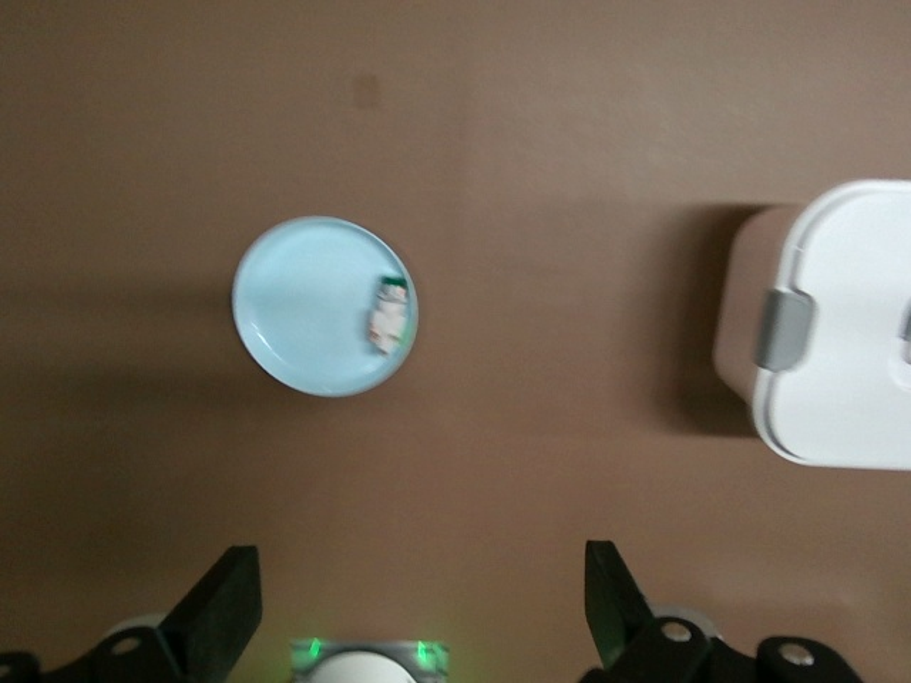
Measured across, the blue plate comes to 19 centimeters.
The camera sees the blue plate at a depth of 57 centimeters.
